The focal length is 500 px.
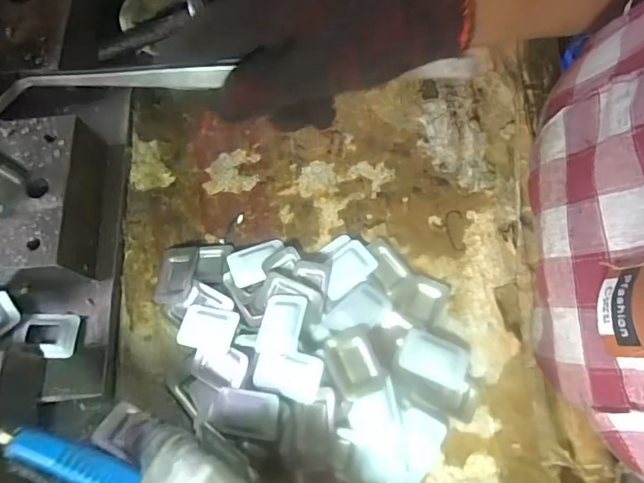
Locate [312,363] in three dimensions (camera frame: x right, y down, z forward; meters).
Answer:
(-0.005, 0.072, 0.305)

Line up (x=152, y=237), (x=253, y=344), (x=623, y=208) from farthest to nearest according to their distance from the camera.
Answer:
(x=152, y=237), (x=253, y=344), (x=623, y=208)

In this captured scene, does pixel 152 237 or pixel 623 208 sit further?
pixel 152 237

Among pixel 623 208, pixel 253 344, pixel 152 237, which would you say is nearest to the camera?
pixel 623 208

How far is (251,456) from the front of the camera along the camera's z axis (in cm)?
30.4

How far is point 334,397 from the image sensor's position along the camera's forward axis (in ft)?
0.987

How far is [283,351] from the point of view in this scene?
30.7 centimetres

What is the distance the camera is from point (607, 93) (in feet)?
0.794

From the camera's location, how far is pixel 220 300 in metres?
0.337

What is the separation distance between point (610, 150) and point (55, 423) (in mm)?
368

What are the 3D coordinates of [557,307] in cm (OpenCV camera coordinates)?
(12.8, 3.6, 26.6)

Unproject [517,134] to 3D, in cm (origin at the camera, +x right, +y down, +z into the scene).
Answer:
(14.8, -8.1, 36.4)

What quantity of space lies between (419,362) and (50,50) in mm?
320

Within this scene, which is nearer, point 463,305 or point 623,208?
point 623,208

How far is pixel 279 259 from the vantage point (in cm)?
34.5

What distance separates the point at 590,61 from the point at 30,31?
0.366 m

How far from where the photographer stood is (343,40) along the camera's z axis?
25.2 cm

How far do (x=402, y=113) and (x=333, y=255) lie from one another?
0.433 ft

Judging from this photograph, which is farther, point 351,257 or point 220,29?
point 351,257

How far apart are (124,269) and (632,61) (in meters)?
0.324

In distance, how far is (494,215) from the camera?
35.0cm

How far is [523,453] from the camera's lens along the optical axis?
0.978 ft

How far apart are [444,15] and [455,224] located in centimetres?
15.0
